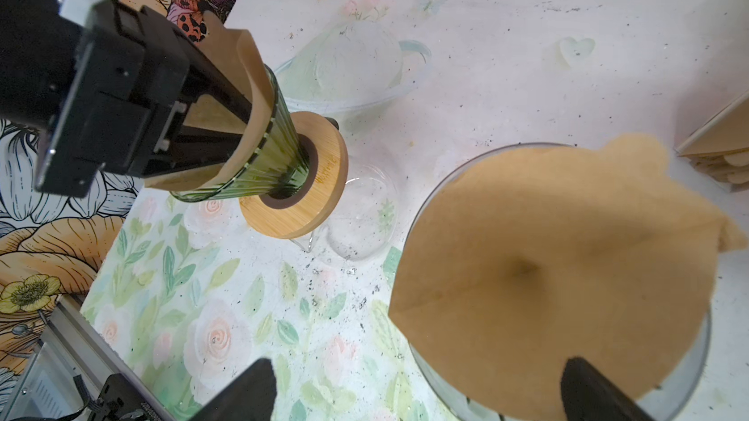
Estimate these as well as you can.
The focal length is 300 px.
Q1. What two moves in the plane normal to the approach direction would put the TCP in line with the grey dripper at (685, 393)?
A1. 3.4in to the right / 0.2in down.

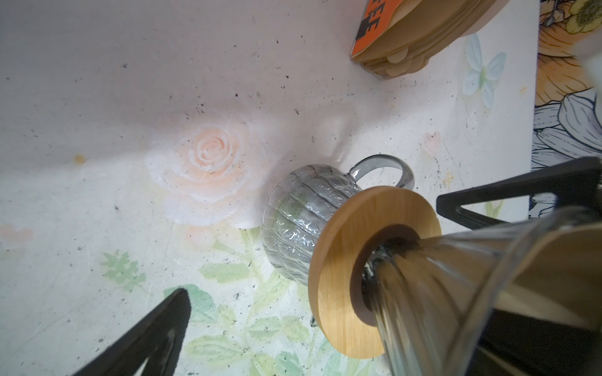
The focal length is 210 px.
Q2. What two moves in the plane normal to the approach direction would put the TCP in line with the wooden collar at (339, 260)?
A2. 1.0in to the right / 0.1in up.

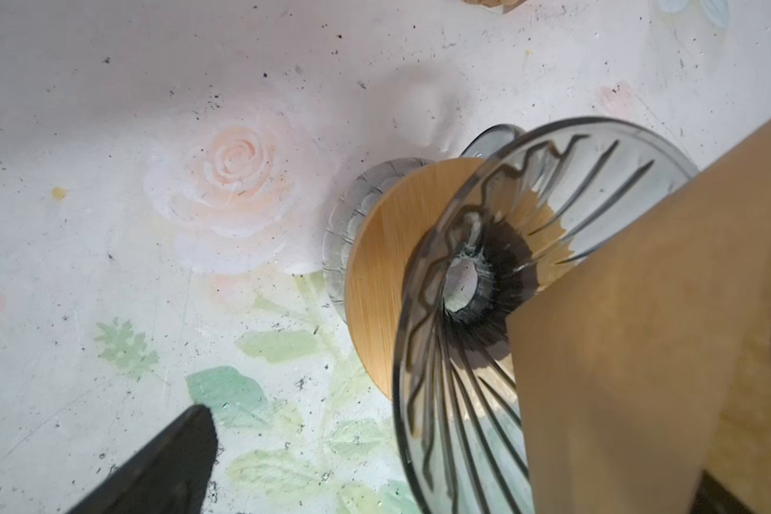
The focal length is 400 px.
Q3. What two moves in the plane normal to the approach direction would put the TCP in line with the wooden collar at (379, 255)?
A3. 0.4in to the left / 0.2in up.

